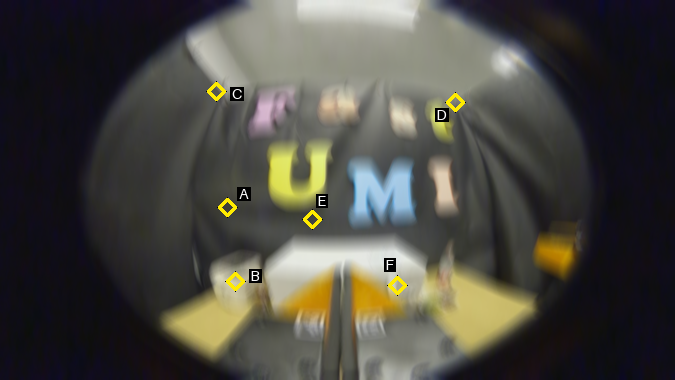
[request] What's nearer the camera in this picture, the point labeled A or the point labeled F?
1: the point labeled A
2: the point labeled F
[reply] 2: the point labeled F
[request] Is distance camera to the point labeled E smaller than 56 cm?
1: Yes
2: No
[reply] 2: No
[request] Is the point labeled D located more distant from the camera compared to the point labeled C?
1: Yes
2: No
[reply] 1: Yes
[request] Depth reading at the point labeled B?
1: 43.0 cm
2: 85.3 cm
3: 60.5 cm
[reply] 1: 43.0 cm
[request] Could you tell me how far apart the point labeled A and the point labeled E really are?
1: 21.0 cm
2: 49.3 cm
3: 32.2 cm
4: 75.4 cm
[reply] 2: 49.3 cm
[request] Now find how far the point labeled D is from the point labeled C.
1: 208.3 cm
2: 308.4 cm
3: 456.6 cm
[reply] 1: 208.3 cm
